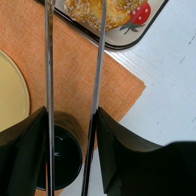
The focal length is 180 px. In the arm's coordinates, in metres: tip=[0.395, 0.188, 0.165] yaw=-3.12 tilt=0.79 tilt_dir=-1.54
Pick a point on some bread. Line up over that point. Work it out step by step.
Bread: pixel (115, 3)
Going straight down, the gripper lands at: (76, 93)
Error right in the picture ~ 0.045 m
Error up in the picture ~ 0.113 m
Picture right, in the arm's axes = (cos(yaw), sin(yaw)) = (cos(-3.12), sin(-3.12)) = (-1.000, -0.022)
Picture up, in the arm's axes = (-sin(yaw), cos(yaw)) = (0.022, -1.000)
Move = error right * picture right + error up * picture up = 0.045 * (-1.000, -0.022) + 0.113 * (0.022, -1.000) = (-0.043, -0.114) m
Target = tip + move = (0.395, 0.188) + (-0.043, -0.114) = (0.352, 0.074) m
Distance to move = sqrt((-0.043)**2 + (-0.114)**2) = 0.122 m
Already lined up (within 0.02 m)? 0.122 >= 0.02, so no
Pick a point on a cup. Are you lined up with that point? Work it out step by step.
Cup: pixel (63, 153)
Going straight down, the gripper lands at: (76, 93)
Error right in the picture ~ -0.013 m
Error up in the picture ~ -0.069 m
Picture right, in the arm's axes = (cos(yaw), sin(yaw)) = (cos(-3.12), sin(-3.12)) = (-1.000, -0.022)
Picture up, in the arm's axes = (-sin(yaw), cos(yaw)) = (0.022, -1.000)
Move = error right * picture right + error up * picture up = -0.013 * (-1.000, -0.022) + (-0.069) * (0.022, -1.000) = (0.011, 0.069) m
Target = tip + move = (0.395, 0.188) + (0.011, 0.069) = (0.406, 0.257) m
Distance to move = sqrt(0.011**2 + 0.069**2) = 0.070 m
Lined up (within 0.02 m)? 0.070 >= 0.02, so no
